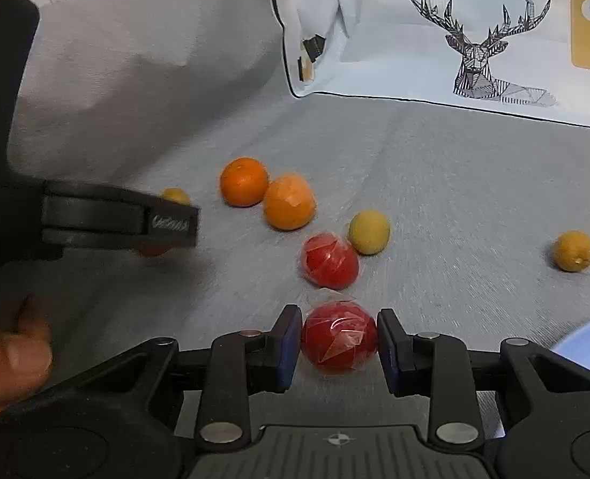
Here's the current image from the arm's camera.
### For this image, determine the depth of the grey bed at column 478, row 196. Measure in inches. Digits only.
10.7

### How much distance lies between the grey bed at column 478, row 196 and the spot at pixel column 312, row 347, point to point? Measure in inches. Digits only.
7.9

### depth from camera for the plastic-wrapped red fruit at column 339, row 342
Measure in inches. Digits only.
5.1

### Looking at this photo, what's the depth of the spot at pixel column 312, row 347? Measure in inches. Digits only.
5.3

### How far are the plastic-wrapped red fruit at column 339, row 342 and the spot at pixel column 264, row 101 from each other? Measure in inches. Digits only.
13.7

